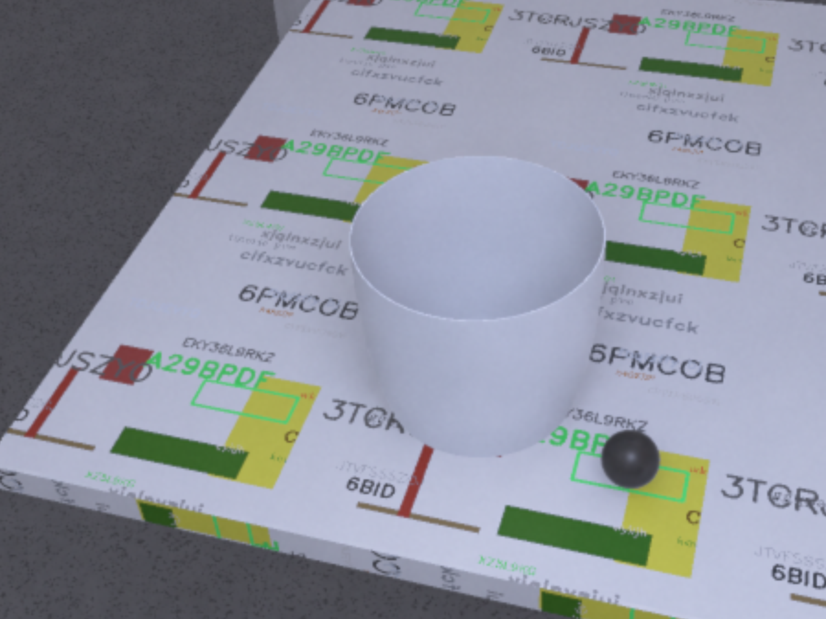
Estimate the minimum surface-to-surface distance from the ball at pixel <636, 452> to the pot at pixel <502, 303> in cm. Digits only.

3.9

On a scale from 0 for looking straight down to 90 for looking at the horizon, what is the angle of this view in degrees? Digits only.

47

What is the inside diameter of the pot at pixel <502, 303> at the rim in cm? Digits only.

16.8

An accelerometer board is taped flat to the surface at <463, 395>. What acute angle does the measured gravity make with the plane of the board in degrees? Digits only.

5

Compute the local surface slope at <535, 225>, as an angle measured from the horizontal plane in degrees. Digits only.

87

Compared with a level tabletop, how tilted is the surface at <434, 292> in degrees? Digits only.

79

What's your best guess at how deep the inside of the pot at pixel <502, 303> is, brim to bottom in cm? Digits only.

14.5

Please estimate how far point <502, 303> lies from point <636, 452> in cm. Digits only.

19.0

